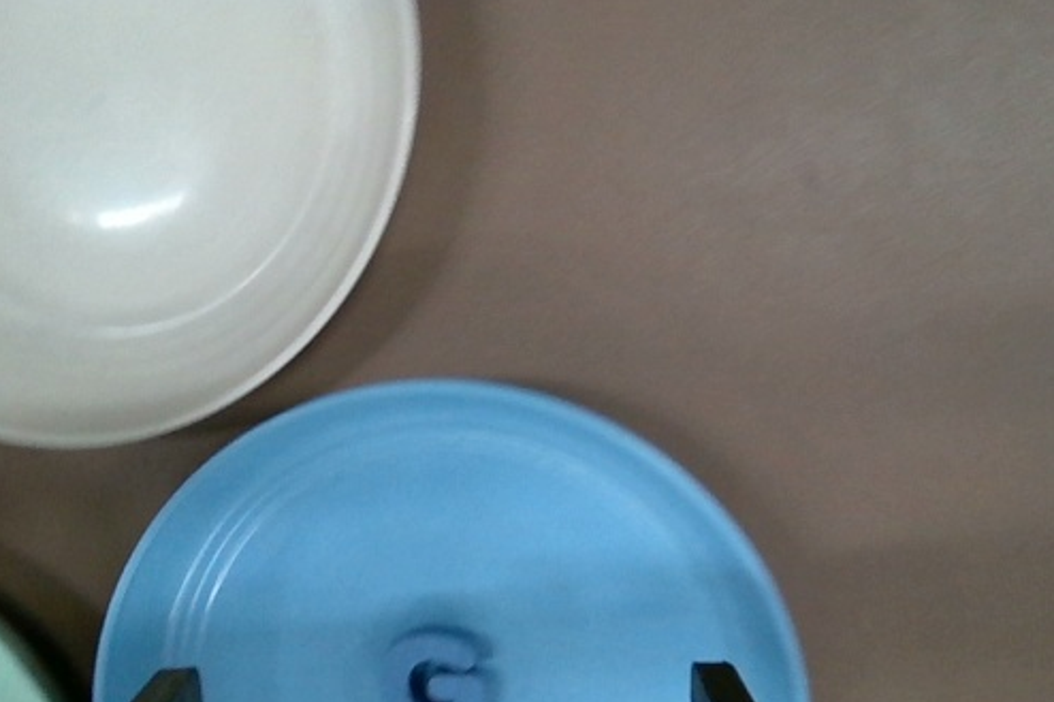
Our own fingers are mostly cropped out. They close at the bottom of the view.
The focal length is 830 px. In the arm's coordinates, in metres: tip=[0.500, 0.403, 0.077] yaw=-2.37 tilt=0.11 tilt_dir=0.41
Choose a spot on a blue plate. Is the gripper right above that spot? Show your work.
Blue plate: at (444, 596)
Spot straight below the gripper: (490, 565)
Gap right in the picture ≈ -0.013 m
Gap up in the picture ≈ -0.009 m
Picture right, in the arm's axes = (cos(yaw), sin(yaw)) = (cos(-2.37), sin(-2.37)) = (-0.717, -0.697)
Picture up, in the arm's axes = (-sin(yaw), cos(yaw)) = (0.697, -0.717)
Move = gap right * picture right + gap up * picture up = -0.013 * (-0.717, -0.697) + (-0.009) * (0.697, -0.717) = (0.003, 0.016) m
Goal = tip + move = (0.500, 0.403) + (0.003, 0.016) = (0.503, 0.419) m
Length of the move = sqrt(0.003^2 + 0.016^2) = 0.016 m
Lined up (within 0.02 m)? 0.016 < 0.02, so yes
